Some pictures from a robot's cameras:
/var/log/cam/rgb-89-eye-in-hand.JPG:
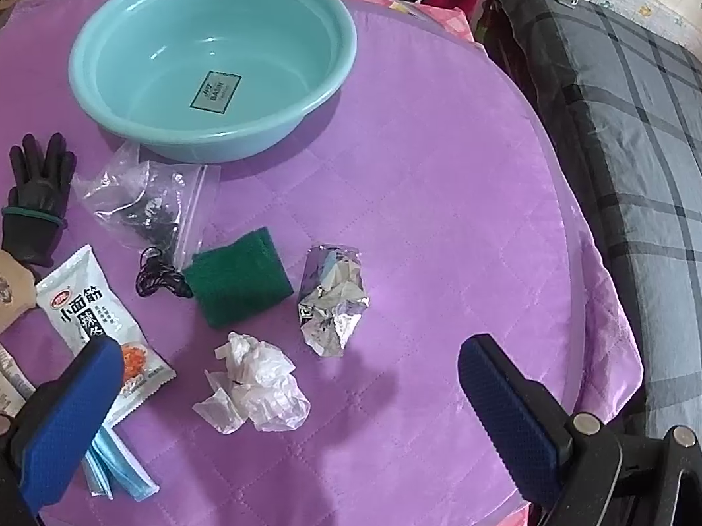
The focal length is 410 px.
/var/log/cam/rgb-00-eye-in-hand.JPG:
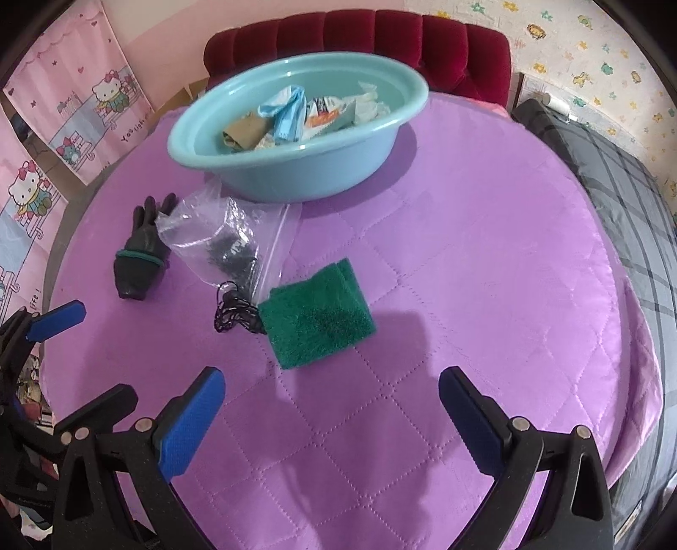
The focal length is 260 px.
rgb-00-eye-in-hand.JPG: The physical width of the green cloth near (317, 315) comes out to 75 mm.
